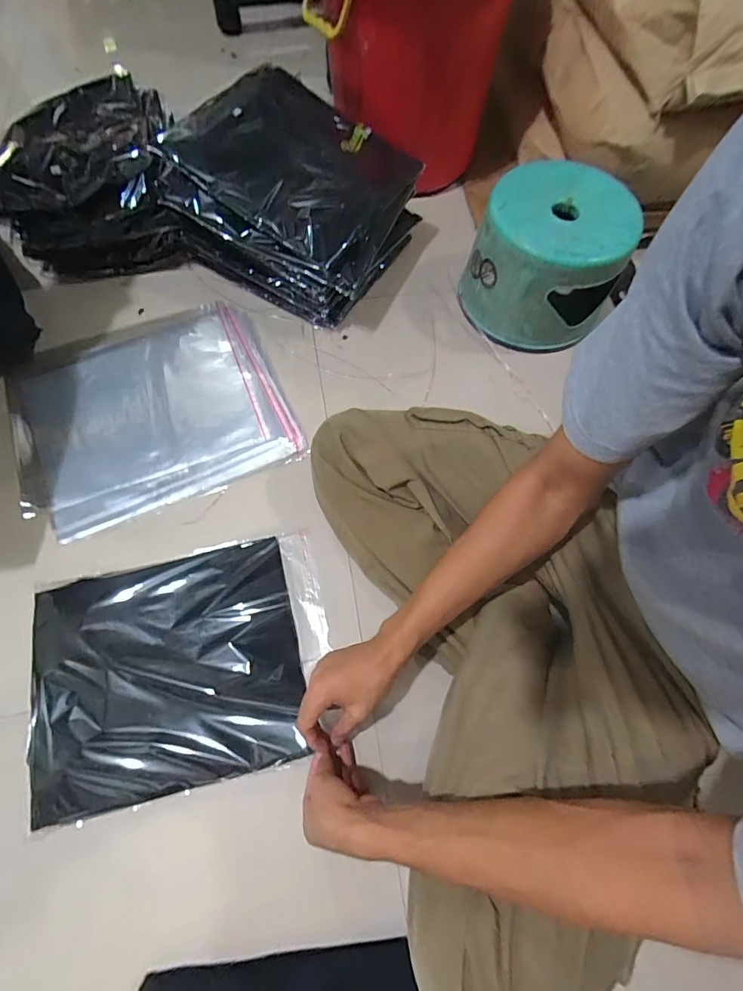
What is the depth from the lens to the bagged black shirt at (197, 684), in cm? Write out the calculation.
Edges: (30, 717), (330, 647)
Physical span across the view ~ 38.6 cm
Span in the image = sqrt((330 - 30)**2 + (717 - 647)**2) = 308 px
Focal length ~ 440 px
Depth = focal length * physical span / span in the image = 440 * 38.6 / 308 = 55.1 cm
